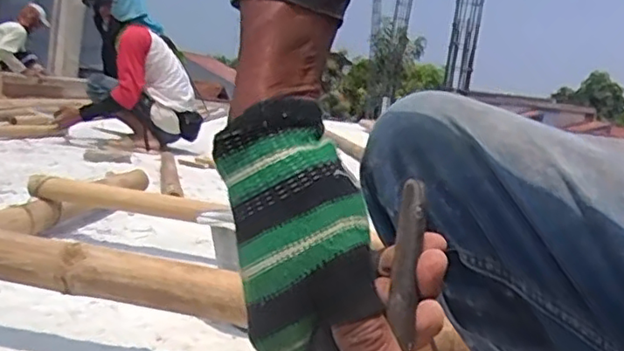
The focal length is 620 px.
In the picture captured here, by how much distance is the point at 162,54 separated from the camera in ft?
8.37

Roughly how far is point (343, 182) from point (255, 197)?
0.04 m

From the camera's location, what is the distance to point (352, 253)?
0.925 ft

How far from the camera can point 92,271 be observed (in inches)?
28.85

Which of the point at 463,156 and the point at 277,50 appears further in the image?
the point at 463,156

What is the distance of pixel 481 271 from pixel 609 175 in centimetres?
10.5

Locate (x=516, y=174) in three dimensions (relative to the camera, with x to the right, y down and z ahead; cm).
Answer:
(13.8, -0.1, 42.0)

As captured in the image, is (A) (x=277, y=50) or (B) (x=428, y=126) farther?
(B) (x=428, y=126)

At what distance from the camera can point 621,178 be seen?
403mm

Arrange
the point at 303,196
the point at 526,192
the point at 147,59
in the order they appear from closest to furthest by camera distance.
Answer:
the point at 303,196
the point at 526,192
the point at 147,59

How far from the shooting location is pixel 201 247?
132.8cm

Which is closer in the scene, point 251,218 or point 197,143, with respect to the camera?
point 251,218

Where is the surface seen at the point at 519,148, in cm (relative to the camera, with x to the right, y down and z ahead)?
(14.4, -1.8, 43.0)

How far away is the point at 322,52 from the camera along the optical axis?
34.1cm

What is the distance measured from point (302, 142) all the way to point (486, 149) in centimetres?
17.9

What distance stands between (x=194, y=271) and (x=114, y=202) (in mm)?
587

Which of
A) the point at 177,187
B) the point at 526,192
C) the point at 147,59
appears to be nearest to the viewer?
the point at 526,192

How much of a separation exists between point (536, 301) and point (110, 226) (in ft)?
3.79

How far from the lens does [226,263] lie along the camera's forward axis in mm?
921

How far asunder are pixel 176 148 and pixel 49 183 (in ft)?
4.61

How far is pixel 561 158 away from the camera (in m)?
0.42

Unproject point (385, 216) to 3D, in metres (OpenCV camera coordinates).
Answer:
(0.056, 0.031, 0.470)

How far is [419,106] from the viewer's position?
0.46 m
